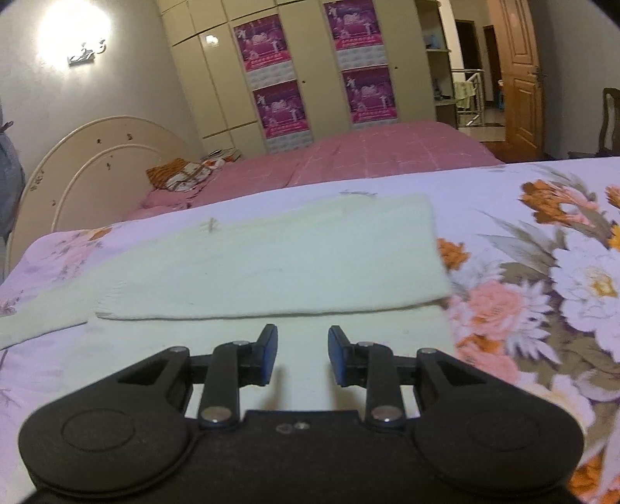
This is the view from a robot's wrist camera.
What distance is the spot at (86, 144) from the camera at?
1056 millimeters
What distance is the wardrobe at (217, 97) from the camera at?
1993 millimeters
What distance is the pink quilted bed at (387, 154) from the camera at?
1191 millimeters
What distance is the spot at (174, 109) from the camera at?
1843 millimeters
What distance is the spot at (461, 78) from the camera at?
3052 millimeters
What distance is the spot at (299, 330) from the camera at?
215 millimeters
